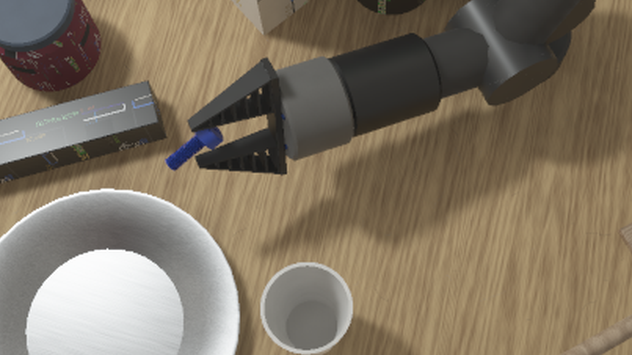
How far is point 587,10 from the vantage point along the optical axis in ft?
2.679

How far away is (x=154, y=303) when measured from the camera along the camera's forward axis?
86.3 centimetres

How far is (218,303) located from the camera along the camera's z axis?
849 millimetres

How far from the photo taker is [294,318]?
854mm

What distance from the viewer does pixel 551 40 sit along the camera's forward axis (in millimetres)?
840

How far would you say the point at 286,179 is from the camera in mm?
897

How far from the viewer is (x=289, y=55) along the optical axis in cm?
93.5

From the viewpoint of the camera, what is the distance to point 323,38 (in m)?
0.939

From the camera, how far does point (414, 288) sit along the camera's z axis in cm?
86.2
